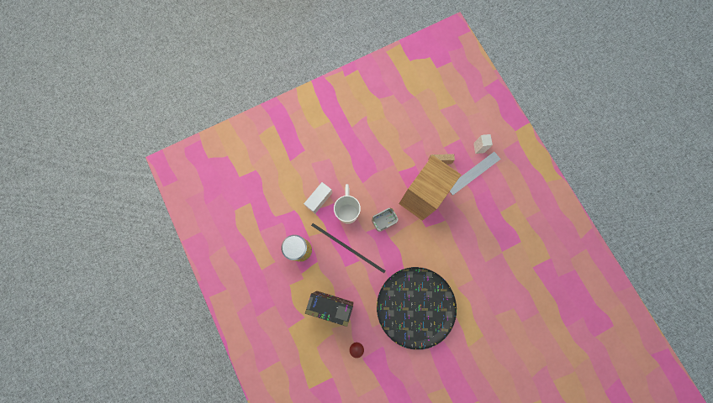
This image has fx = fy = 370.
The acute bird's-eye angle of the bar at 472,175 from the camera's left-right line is 37°.
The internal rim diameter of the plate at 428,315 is 21.8 cm.
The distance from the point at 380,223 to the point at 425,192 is 22.7 cm.
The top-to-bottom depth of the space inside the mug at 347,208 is 9.1 cm.
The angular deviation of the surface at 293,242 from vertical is 90°.
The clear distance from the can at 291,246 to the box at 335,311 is 9.1 cm.
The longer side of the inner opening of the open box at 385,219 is 6.0 cm.
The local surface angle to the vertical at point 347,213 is 90°.
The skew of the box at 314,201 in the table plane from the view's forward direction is 39°.
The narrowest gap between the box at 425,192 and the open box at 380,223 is 3.0 cm.
